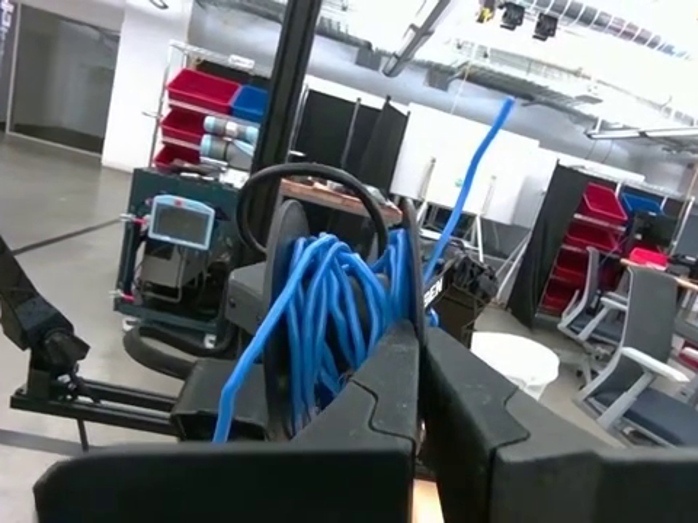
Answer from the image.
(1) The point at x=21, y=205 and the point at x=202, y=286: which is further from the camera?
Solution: point at x=21, y=205
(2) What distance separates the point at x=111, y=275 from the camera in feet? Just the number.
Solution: 10.5
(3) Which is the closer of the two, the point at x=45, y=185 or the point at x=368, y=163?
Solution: point at x=368, y=163
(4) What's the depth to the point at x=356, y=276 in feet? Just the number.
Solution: 0.4
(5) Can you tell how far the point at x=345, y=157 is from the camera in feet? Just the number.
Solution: 13.1
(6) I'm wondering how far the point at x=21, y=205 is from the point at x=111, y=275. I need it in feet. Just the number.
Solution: 5.1
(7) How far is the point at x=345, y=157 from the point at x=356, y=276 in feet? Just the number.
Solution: 13.0
